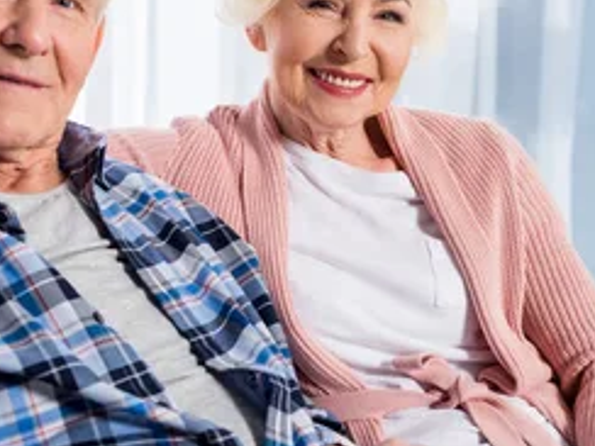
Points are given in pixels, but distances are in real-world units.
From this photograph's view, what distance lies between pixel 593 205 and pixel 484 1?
1.91 ft

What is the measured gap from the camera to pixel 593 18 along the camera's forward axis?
340 centimetres

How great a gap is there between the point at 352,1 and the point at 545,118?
1.59 m

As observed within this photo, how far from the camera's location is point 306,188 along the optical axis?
6.12 ft

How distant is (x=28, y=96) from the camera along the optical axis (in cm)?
157

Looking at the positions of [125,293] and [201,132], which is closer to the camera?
[125,293]

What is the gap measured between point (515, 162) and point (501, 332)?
25 cm

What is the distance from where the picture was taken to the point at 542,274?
1.89 meters

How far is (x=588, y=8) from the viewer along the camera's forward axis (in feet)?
11.1

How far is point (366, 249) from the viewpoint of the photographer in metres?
1.83

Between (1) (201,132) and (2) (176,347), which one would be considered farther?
(1) (201,132)

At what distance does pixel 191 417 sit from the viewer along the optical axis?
4.84 feet

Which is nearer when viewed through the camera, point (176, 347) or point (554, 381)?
point (176, 347)

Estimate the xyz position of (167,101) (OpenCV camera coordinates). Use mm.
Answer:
(-272, -254, 2972)

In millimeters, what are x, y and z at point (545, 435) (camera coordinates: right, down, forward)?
(295, 253, 1727)

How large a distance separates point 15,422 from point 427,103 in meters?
2.00

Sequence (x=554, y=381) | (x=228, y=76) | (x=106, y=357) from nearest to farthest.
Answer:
(x=106, y=357)
(x=554, y=381)
(x=228, y=76)

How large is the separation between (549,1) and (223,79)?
0.81 m

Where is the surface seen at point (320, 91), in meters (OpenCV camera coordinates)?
(0.03, -0.17, 1.85)

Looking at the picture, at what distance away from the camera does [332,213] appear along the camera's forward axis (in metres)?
1.85

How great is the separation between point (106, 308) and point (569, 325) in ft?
2.05

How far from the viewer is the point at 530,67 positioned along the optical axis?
3327mm

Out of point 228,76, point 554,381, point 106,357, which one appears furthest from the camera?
point 228,76
